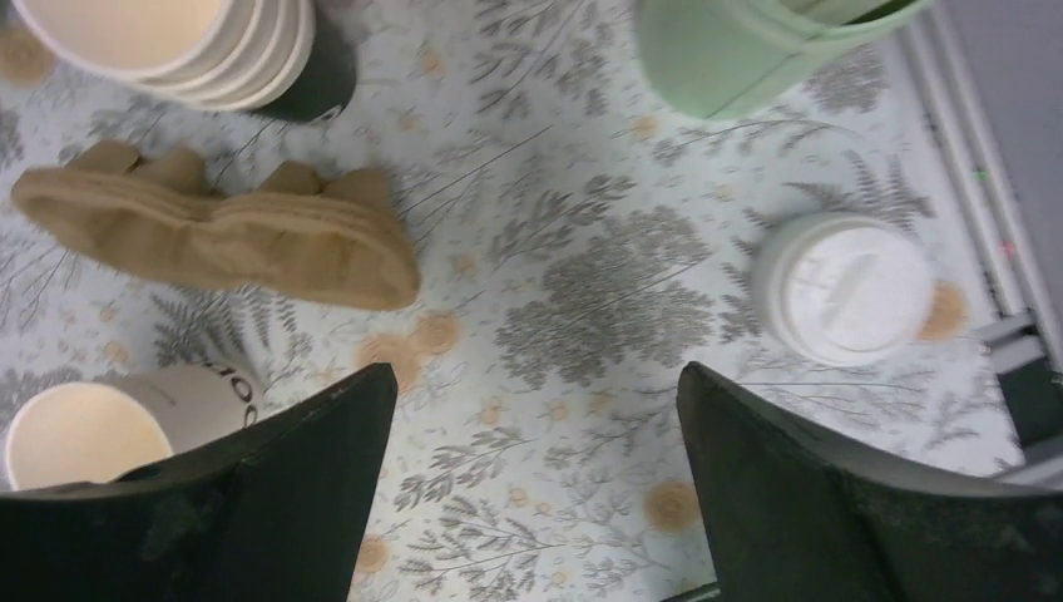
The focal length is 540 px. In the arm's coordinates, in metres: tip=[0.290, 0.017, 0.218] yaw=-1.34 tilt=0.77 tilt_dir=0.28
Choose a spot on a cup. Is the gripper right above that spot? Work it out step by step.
Cup: at (94, 429)
Going straight down, the gripper lands at: (551, 299)
Offset right in the image ≈ -0.236 m
Offset up in the image ≈ -0.059 m
Image right, in the arm's axes = (cos(yaw), sin(yaw)) = (cos(-1.34), sin(-1.34)) = (0.229, -0.973)
Image up, in the arm's axes = (-sin(yaw), cos(yaw)) = (0.973, 0.229)
Move = offset right × image right + offset up × image up = -0.236 × (0.229, -0.973) + (-0.059) × (0.973, 0.229) = (-0.111, 0.216) m
New position = tip + move = (0.290, 0.017) + (-0.111, 0.216) = (0.179, 0.233) m
Distance to move = √((-0.111)² + 0.216²) = 0.243 m
Lined up (within 0.02 m)? 0.243 ≥ 0.02, so no
